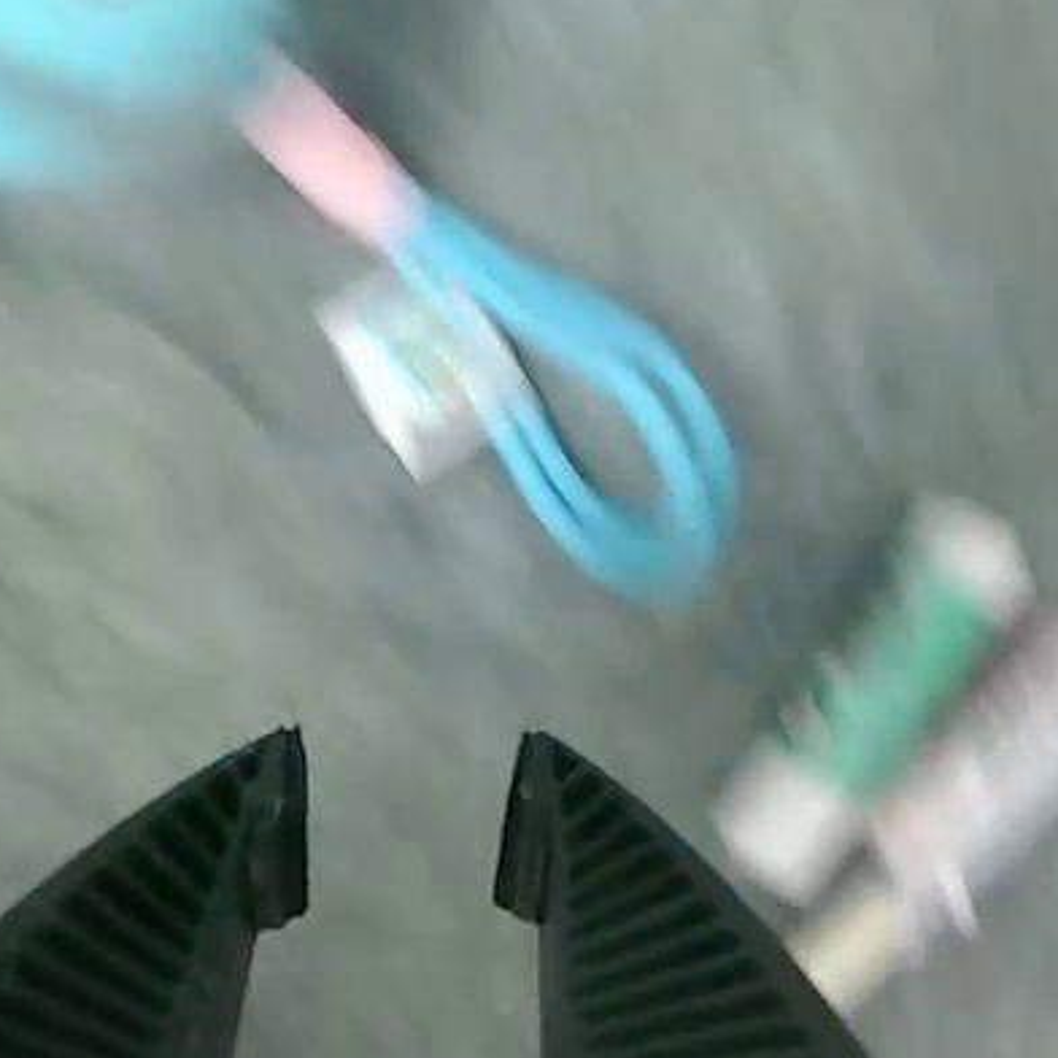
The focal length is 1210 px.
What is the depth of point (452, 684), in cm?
24.5
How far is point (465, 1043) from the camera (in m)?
0.26
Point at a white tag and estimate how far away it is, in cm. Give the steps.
Location: (427, 368)
Endpoints: (360, 282), (485, 441)
Size in the image = sqrt((485 - 360)^2 + (441 - 282)^2) = 202 px
Actual size: about 3.8 cm
Depth = focal length * actual size / size in the image = 1210 * 3.8 / 202 = 22.8 cm
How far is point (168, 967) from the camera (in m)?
0.10
